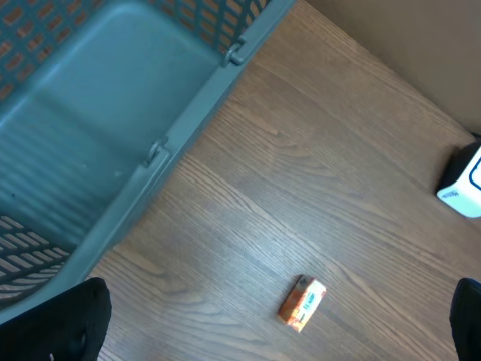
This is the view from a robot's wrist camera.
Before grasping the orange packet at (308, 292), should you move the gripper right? yes
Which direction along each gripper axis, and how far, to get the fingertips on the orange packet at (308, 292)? right by 4.7 cm, then down by 27.8 cm, then forward by 28.1 cm
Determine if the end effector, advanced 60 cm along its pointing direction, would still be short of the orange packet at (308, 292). no
